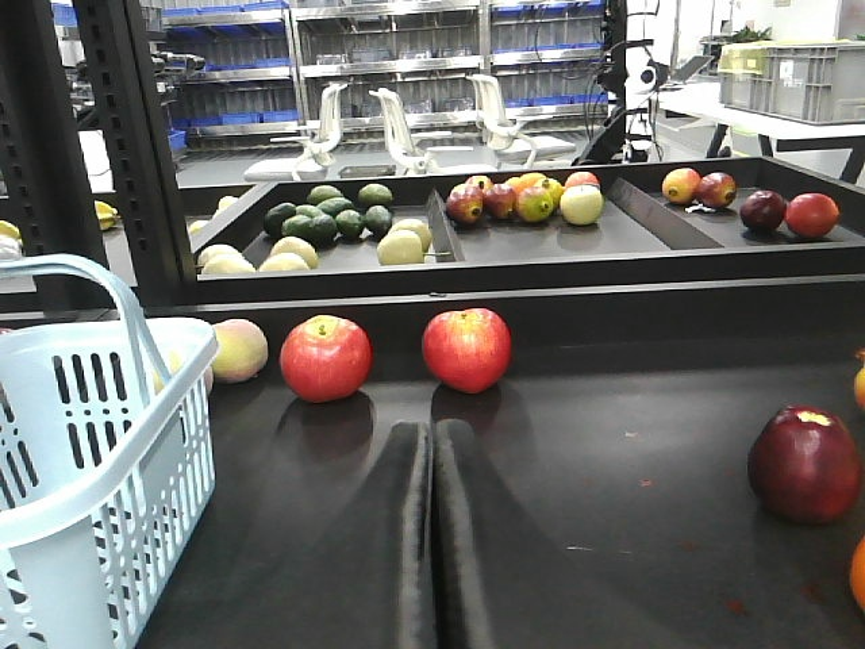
**Question:** The basket at (106, 469) is on the left or the right of the end effector?
**Answer:** left

**Question:** I'd like the distance from the camera to the basket at (106, 469). Answer in inches. Just the number.
**Answer:** 14.4

